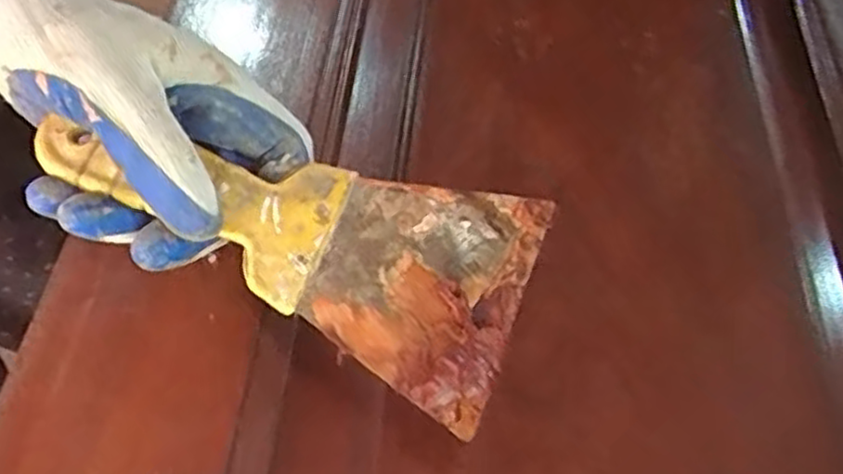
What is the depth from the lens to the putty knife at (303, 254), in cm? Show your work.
Edges: (35, 157), (513, 325)
Actual size across the line of sight ≈ 19.8 cm
Size in the image = √((513 - 35)² + (325 - 157)²) = 507 px
Focal length ≈ 730 px
Distance from the camera = focal length × actual size / size in the image = 730 × 19.8 / 507 = 28.5 cm
